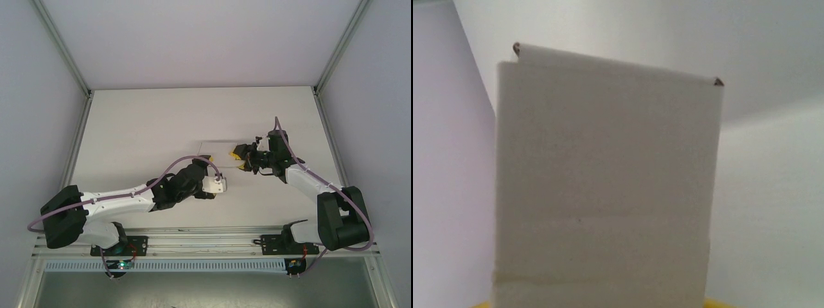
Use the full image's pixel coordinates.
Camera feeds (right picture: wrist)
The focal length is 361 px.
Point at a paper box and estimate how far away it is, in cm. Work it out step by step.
Location: (604, 212)
Edge pixels: (496, 219), (709, 228)
Size in pixels = sqrt((709 - 496)^2 + (228 - 219)^2) = 213 px
True size: about 4.0 cm
Depth = focal length * true size / size in pixels = 361 * 4.0 / 213 = 6.8 cm
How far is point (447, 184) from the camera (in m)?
0.765
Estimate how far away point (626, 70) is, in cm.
6.2
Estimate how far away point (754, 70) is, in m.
0.161
